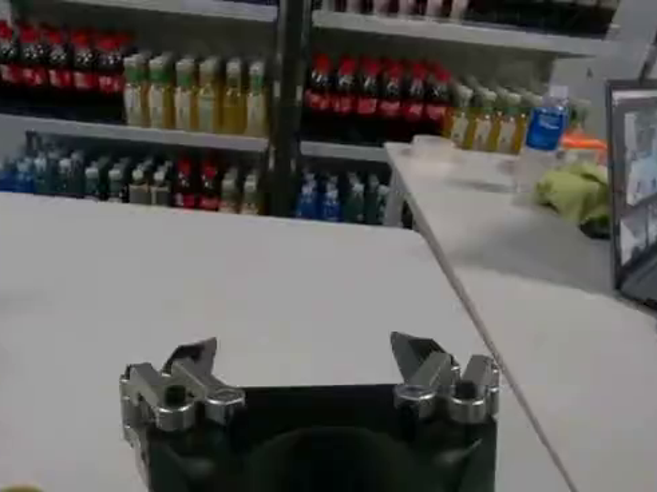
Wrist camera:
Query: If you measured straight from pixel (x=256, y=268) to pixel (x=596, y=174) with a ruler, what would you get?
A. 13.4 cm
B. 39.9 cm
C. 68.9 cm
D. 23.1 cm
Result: C
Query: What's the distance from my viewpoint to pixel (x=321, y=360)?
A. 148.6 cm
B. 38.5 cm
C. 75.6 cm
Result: B
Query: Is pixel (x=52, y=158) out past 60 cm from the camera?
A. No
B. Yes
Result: B
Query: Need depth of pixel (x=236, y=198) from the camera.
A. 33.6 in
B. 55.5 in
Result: B
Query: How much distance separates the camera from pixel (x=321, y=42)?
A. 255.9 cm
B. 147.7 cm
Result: B
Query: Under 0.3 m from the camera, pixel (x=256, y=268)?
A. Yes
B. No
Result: B
